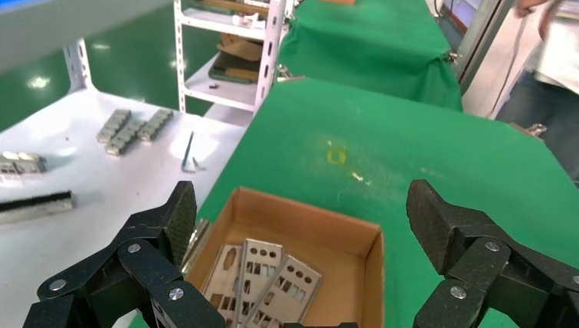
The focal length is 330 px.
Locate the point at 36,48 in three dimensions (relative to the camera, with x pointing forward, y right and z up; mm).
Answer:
(141, -110, 50)

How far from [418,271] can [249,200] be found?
224 mm

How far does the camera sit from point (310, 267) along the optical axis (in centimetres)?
38.6

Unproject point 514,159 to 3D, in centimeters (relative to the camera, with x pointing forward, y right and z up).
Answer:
(65.1, 43.1, 0.8)

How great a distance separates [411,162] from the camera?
58.9cm

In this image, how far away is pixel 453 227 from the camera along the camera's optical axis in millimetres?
121

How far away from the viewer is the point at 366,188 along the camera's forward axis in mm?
514

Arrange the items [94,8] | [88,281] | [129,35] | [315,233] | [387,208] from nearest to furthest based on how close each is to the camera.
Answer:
[88,281]
[94,8]
[315,233]
[387,208]
[129,35]

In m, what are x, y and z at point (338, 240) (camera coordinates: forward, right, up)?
(0.403, 0.058, -0.092)

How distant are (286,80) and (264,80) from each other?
61 millimetres

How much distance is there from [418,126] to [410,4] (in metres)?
1.30

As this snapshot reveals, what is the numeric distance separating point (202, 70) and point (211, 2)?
39.3cm

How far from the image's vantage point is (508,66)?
1625mm

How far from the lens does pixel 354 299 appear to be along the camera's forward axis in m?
0.37

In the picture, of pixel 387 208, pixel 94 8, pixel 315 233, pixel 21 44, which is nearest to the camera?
pixel 21 44

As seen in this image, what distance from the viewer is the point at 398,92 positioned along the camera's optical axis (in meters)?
1.28

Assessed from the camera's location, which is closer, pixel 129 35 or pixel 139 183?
pixel 139 183

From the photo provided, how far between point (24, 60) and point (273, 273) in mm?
283

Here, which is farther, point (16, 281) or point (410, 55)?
point (410, 55)

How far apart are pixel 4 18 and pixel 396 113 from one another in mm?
689

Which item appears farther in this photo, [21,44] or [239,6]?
[239,6]

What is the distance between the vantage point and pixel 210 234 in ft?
1.13

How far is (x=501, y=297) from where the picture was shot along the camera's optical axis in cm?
10.4
